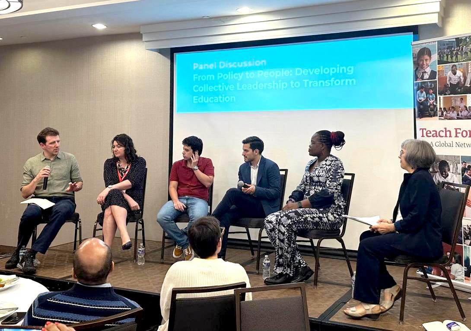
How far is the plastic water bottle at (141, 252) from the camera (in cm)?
462.9
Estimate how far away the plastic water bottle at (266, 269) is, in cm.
397.3
